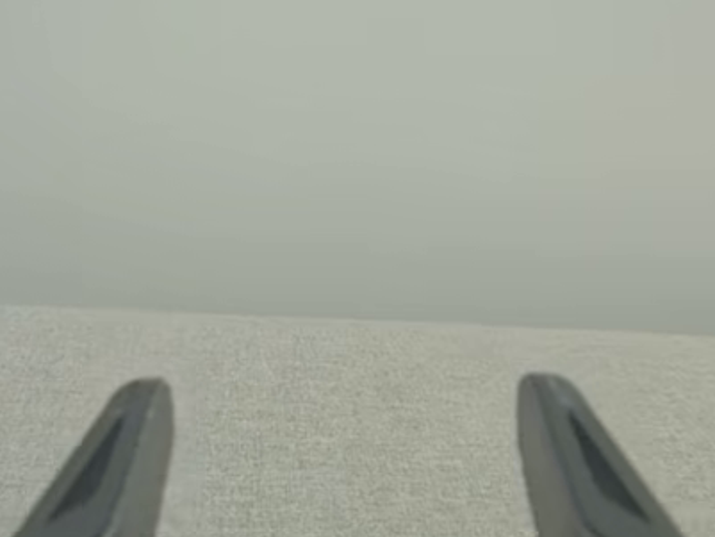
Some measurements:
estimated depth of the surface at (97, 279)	64.8 cm.
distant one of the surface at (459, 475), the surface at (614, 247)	The surface at (614, 247).
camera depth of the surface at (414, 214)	63.9 cm.
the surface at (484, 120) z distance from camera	61.2 cm.
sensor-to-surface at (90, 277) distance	64.8 cm.
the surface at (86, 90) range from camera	58.5 cm.
